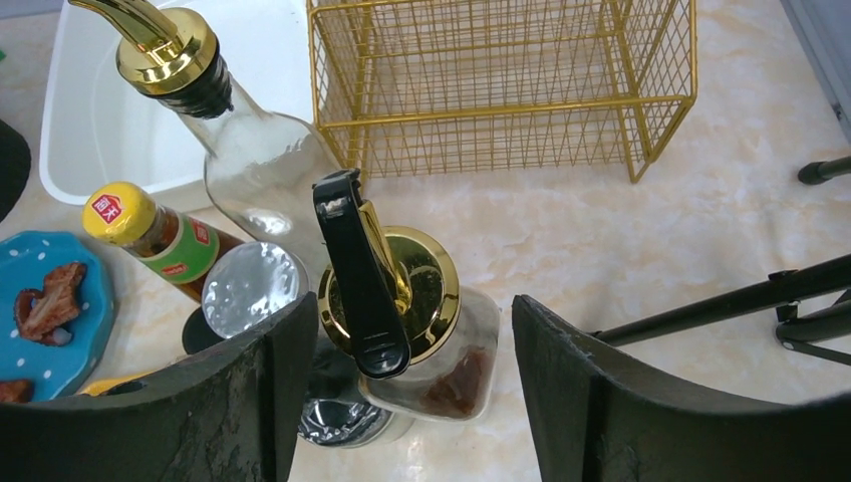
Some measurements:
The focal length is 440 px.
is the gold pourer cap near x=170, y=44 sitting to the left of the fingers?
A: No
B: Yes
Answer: B
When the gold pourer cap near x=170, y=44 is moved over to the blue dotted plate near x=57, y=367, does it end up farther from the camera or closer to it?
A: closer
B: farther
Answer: B
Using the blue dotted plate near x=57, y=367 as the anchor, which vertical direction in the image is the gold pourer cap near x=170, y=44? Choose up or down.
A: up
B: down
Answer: A
